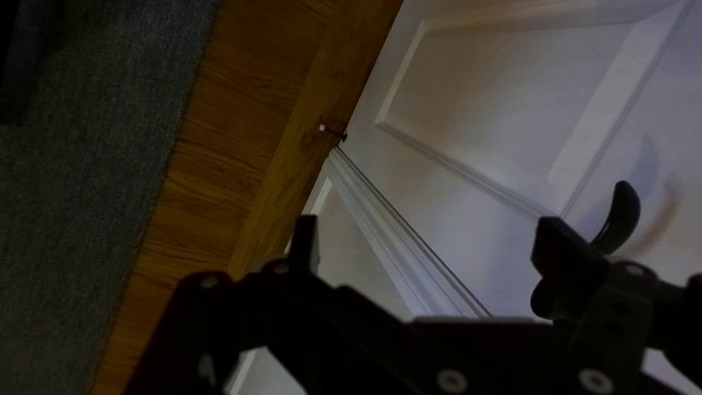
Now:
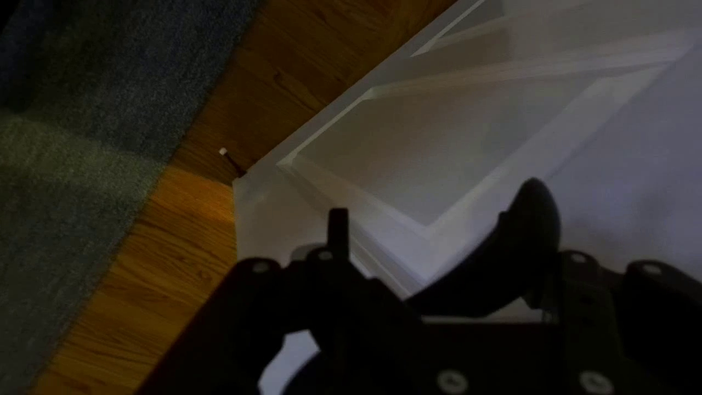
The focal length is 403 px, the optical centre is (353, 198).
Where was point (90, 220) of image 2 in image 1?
[139, 143]
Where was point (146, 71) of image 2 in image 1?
out of view
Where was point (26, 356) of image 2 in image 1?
[114, 262]
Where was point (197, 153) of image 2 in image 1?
[218, 70]
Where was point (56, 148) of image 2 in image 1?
[96, 81]
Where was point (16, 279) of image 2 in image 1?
[91, 199]
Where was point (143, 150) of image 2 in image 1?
[170, 72]
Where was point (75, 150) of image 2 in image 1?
[112, 80]
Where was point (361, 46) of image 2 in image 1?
out of view
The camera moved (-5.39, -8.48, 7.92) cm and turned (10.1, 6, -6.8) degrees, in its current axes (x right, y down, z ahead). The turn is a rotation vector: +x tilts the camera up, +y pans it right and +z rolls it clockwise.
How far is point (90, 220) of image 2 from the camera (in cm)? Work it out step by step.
In image 1: (139, 143)
Lens distortion: small
With the camera's turn undone = (139, 143) rotated by (-10.1, -6, 6.8) degrees = (90, 184)
Shift in y = 184 - 220 = -36 px
Pixels from centre = 184 - 198 = -14 px
Depth = (focal length * move down - pixels from centre * move ahead) / shift = (403 * (-8.48) - (-14) * 7.92) / (-36) = (-3417.44 - (-110.88)) / (-36) = -3306.56 / (-36) = 91.8 cm
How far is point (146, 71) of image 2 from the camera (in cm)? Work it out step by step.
In image 1: out of view, so can't triangulate
Estimated depth ≈ 88.7 cm
